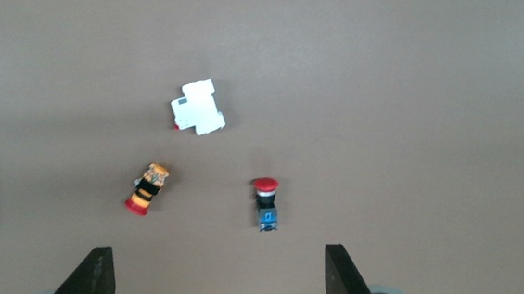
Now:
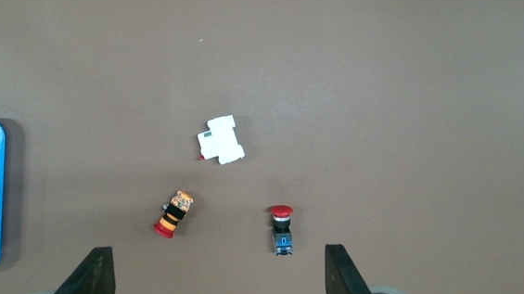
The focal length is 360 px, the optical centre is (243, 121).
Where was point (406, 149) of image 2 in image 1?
[404, 116]
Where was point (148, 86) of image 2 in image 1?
[112, 44]
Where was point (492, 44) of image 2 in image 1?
out of view
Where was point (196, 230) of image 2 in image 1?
[172, 205]
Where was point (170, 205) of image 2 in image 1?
[142, 180]
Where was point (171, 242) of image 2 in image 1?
[144, 219]
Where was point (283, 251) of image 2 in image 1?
[267, 227]
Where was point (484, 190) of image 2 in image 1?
[483, 159]
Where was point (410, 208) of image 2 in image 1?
[404, 179]
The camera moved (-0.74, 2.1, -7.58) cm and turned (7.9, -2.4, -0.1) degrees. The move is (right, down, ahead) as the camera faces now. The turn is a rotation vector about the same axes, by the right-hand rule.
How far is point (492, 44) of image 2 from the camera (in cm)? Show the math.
Match in image 1: out of view, so can't triangulate
Estimated depth ≈ 66.3 cm
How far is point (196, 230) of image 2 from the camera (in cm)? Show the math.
Match in image 1: (172, 205)
Lens distortion: small
With the camera's turn undone = (172, 205) rotated by (-7.9, 2.4, 0.1) degrees = (185, 258)
Shift in y = 258 - 230 = 28 px
Pixels from centre = 258 - 121 = 137 px
Depth = (focal length × move down - pixels from centre × move ahead) / shift = (360 × 2.1 - 137 × (-7.58)) / 28 = (756 - (-1038.46)) / 28 = 1794.46 / 28 = 64.1 cm
